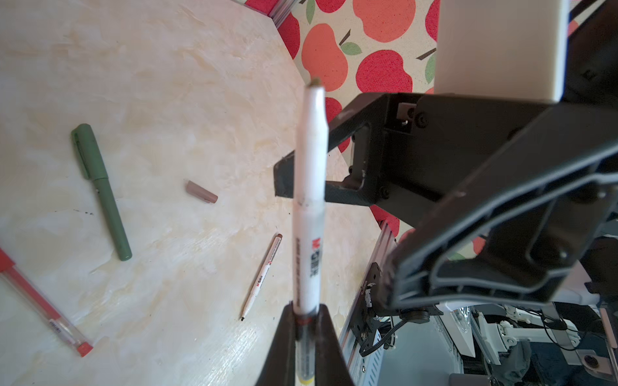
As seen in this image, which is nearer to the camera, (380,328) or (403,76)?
(380,328)

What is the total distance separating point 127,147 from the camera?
0.824ft

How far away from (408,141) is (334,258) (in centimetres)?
38.6

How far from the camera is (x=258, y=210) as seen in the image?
36.4 cm

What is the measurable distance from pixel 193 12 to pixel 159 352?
0.518m

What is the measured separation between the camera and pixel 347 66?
0.667 meters

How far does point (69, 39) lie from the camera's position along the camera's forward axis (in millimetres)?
243

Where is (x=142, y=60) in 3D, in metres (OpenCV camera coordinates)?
(-0.235, -0.175, 0.301)

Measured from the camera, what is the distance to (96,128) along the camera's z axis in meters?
0.234

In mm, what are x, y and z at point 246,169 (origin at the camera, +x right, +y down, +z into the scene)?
(-108, -38, 377)

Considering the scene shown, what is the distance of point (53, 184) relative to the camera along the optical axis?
0.196m

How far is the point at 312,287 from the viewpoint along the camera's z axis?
83 millimetres

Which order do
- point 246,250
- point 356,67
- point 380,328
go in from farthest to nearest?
point 356,67 → point 380,328 → point 246,250

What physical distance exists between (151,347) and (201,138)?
0.815 ft

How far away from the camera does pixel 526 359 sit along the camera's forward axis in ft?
5.710

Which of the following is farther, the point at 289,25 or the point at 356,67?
the point at 289,25

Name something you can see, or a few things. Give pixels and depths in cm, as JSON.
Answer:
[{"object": "white yellow-tipped pen", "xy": [308, 201], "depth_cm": 6.8}, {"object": "maroon cap", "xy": [201, 192], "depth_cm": 29.1}]

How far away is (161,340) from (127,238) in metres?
0.102
